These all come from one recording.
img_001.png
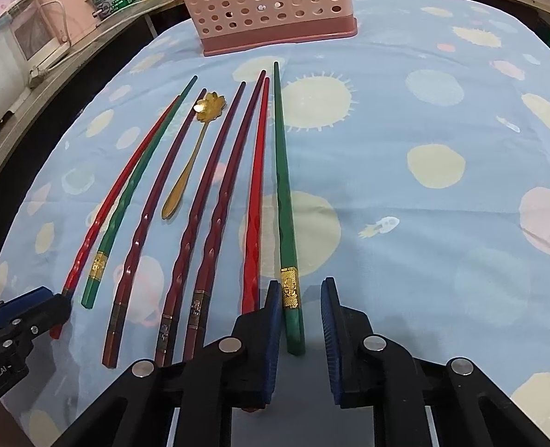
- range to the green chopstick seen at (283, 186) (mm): 161
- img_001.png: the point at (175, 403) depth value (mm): 66
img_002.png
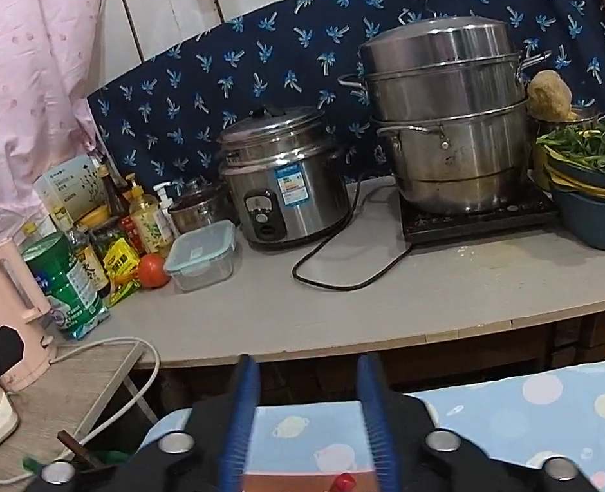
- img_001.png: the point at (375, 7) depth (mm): 291
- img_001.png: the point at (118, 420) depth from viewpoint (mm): 53
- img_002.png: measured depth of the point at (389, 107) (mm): 631
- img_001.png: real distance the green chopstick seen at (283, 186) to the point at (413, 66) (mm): 160
